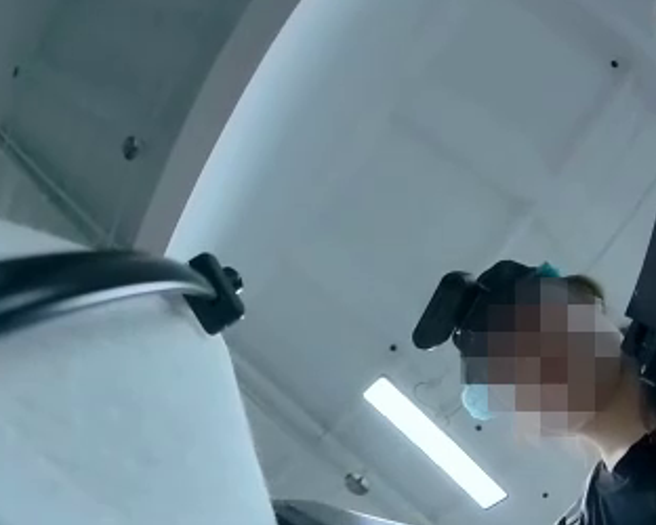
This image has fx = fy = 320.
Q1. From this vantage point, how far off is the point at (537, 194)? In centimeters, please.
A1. About 211.7 centimeters from the camera.

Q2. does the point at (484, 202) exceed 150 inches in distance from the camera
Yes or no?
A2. No.

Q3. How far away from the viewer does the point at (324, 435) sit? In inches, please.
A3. It's roughly 94.5 inches from the lens.

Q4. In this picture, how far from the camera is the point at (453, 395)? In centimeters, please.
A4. About 225.5 centimeters.

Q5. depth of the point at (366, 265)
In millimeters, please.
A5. Somewhere near 2364 millimeters.

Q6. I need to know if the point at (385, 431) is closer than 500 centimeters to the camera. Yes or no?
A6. Yes.

